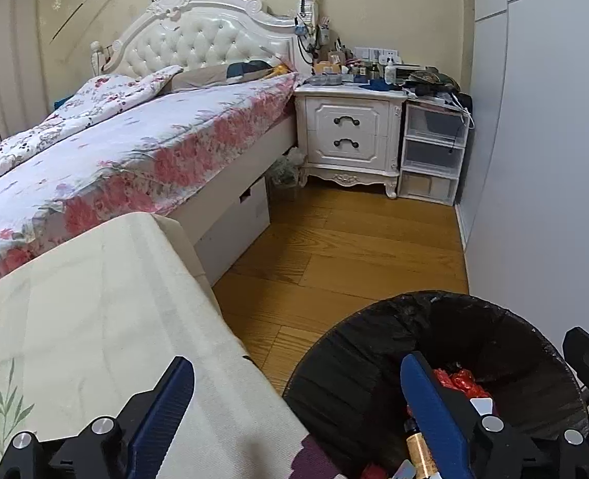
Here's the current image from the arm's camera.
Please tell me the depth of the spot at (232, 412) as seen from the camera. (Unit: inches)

5.3 in from the camera.

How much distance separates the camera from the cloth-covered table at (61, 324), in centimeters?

18.7 cm from the camera.

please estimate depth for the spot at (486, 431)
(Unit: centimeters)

About 5.8 cm.

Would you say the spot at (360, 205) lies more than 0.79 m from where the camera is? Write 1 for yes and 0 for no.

1

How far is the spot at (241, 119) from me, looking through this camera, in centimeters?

About 105.4 cm.

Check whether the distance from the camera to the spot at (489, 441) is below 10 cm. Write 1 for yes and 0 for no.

1

